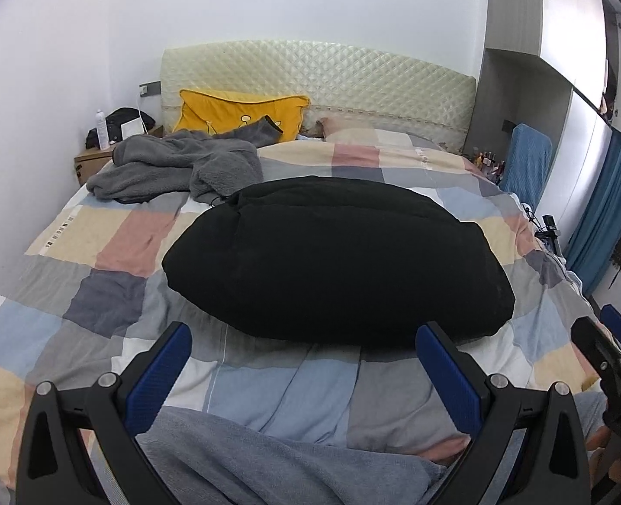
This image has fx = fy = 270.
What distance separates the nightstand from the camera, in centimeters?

96.7

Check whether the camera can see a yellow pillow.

Yes.

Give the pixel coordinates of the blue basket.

No blue basket in view.

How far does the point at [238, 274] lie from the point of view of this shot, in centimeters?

29.6

